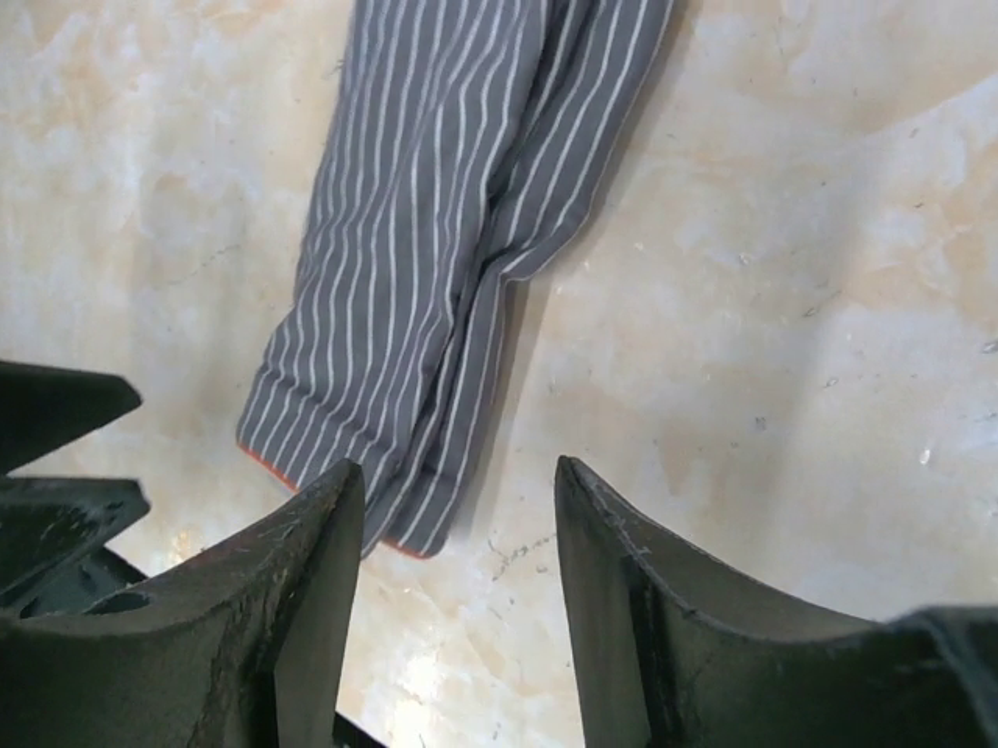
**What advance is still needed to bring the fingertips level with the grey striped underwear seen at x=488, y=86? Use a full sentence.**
Measured along the approach axis, the fingertips are short of the grey striped underwear seen at x=488, y=86 by 3.6 in.

